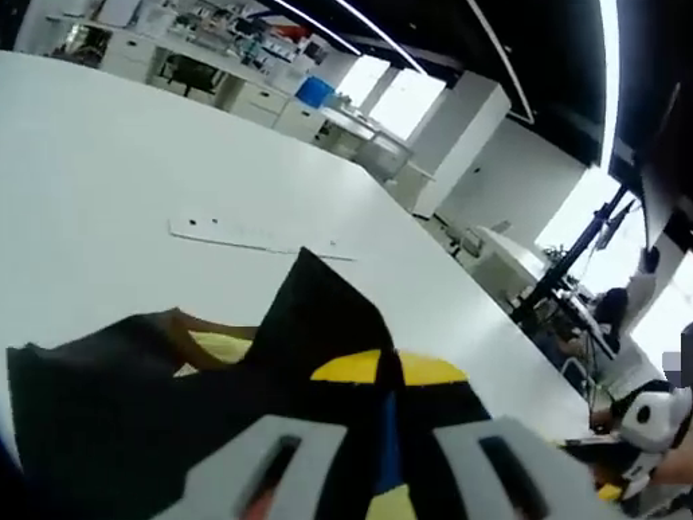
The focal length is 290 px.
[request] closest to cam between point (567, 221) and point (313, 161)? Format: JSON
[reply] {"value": "point (313, 161)"}
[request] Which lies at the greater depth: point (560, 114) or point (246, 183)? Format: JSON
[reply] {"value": "point (560, 114)"}
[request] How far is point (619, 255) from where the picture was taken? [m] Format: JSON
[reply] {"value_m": 2.92}
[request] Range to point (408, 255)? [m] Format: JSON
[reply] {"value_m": 0.62}
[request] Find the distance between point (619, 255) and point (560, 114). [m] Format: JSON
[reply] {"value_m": 2.51}
